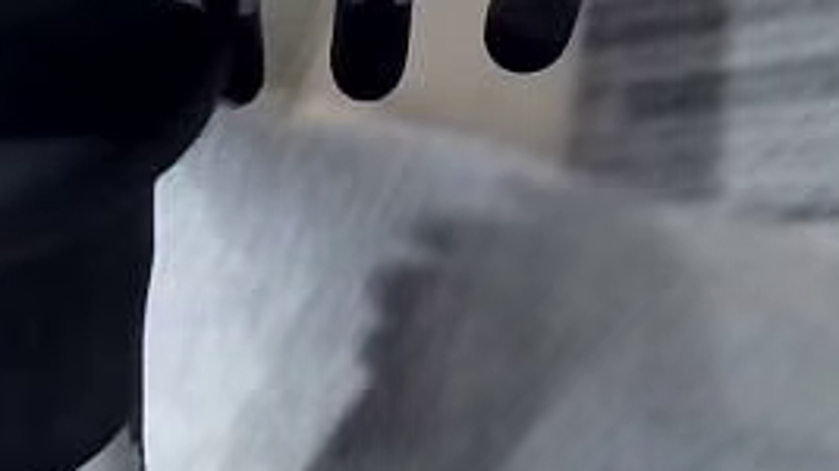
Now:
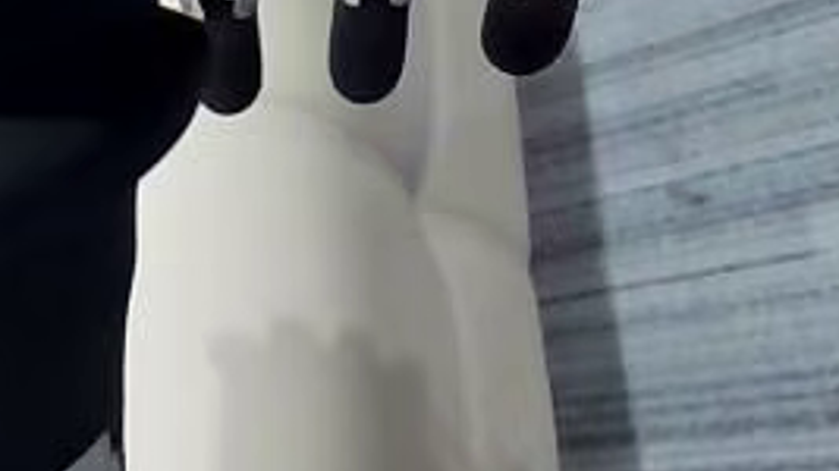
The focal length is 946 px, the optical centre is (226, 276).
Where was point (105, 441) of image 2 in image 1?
on the gripper
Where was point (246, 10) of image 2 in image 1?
on the gripper
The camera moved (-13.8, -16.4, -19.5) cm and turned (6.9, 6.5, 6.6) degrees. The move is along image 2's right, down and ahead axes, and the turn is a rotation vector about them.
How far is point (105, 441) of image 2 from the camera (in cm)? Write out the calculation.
Match in image 1: it moves with the camera, so can't triangulate
Estimated depth ≈ 7.0 cm
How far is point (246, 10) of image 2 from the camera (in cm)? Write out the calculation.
Match in image 1: it moves with the camera, so can't triangulate
Estimated depth ≈ 15.1 cm
